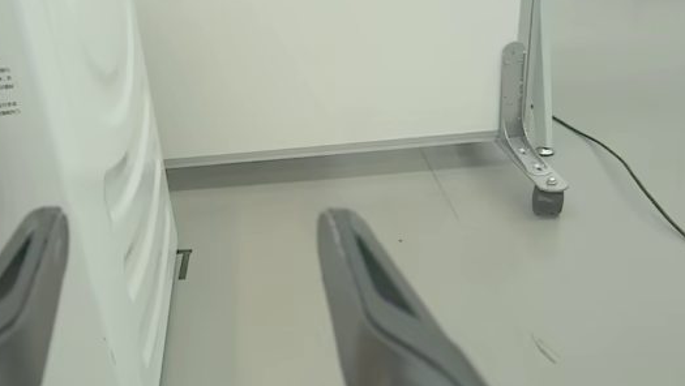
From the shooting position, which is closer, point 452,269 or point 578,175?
point 452,269

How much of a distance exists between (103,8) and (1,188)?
0.876 feet

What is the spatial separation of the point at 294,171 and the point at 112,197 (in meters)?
0.67

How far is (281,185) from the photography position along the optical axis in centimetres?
118.8

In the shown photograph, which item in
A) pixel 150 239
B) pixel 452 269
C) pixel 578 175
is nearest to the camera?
pixel 150 239

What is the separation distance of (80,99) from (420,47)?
26.20 inches

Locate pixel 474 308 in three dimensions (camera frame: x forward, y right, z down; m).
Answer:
(0.874, 0.158, 0.147)

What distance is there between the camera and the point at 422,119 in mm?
1130

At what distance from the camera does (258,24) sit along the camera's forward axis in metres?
1.01

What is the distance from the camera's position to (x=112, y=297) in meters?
0.54

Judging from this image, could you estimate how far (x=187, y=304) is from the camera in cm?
88.2

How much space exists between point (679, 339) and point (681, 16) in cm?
141.3

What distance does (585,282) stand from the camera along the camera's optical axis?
3.024 feet

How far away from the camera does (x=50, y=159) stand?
441 mm

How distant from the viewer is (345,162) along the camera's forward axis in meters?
1.27

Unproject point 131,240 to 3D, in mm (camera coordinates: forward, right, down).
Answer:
(649, -221, 50)

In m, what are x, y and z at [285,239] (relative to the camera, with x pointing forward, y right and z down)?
(1.034, -0.093, 0.074)

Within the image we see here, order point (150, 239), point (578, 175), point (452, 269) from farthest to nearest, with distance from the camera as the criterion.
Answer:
point (578, 175) > point (452, 269) > point (150, 239)

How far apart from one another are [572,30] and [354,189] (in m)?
1.03

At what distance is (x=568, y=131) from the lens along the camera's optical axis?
134.1 cm

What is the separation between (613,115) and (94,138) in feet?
3.66

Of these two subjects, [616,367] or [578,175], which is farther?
[578,175]
